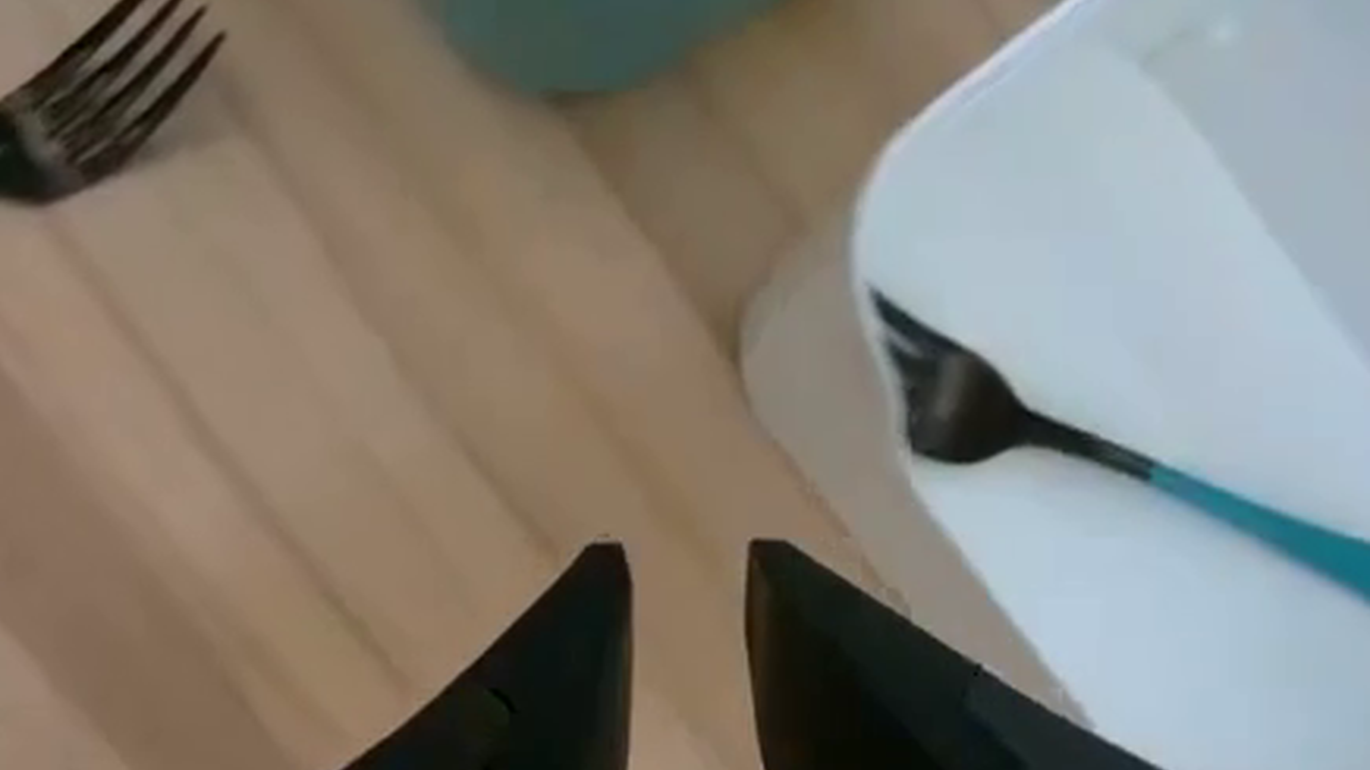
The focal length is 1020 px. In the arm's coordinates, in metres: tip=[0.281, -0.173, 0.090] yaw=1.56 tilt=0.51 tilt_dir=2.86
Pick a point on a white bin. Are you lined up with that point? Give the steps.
White bin: at (1365, 180)
Going straight down, the gripper lands at: (582, 559)
Error right in the image ≈ 0.160 m
Error up in the image ≈ 0.079 m
Image right, in the arm's axes = (cos(yaw), sin(yaw)) = (cos(1.56), sin(1.56)) = (0.011, 1.000)
Image up, in the arm's axes = (-sin(yaw), cos(yaw)) = (-1.000, 0.011)
Move = error right × image right + error up × image up = 0.160 × (0.011, 1.000) + 0.079 × (-1.000, 0.011) = (-0.077, 0.161) m
Goal = tip + move = (0.281, -0.173) + (-0.077, 0.161) = (0.204, -0.012) m
Distance to move = √((-0.077)² + 0.161²) = 0.178 m
Lined up (within 0.02 m)? 0.178 ≥ 0.02, so no
